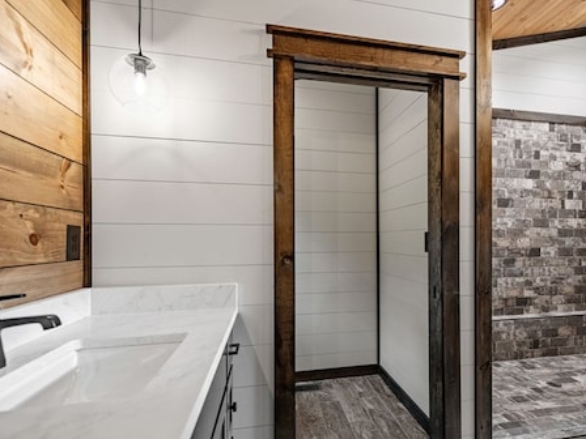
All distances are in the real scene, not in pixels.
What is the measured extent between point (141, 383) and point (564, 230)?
3813 mm

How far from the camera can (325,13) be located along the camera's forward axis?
1.74 metres

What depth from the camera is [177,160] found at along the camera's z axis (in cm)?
167

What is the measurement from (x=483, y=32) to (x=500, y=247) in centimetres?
212

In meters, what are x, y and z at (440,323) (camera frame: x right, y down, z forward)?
(0.75, 0.53, 1.77)

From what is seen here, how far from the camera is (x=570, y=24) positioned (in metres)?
3.26

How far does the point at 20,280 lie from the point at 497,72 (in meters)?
3.79

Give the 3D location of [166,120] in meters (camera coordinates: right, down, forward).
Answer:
(-0.52, -0.41, 1.67)

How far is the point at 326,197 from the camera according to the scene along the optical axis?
323cm

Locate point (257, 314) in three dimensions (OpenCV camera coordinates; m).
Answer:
(-0.15, 0.43, 1.67)

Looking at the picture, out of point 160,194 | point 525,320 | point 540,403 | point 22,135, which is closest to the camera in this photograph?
point 22,135

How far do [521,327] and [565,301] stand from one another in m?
0.57

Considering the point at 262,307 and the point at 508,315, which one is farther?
the point at 508,315

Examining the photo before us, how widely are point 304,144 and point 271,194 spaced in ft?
5.37

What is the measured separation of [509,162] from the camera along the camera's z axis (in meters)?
3.26

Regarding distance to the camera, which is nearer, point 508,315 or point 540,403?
point 540,403

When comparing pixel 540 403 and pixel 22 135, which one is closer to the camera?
pixel 22 135

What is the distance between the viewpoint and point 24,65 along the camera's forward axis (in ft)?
4.30

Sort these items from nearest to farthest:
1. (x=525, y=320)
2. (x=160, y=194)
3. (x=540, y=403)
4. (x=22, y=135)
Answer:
(x=22, y=135) < (x=160, y=194) < (x=540, y=403) < (x=525, y=320)

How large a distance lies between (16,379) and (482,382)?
1829mm

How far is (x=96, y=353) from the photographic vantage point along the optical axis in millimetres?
1179

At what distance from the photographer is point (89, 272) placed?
1.62 m

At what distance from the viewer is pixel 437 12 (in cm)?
180
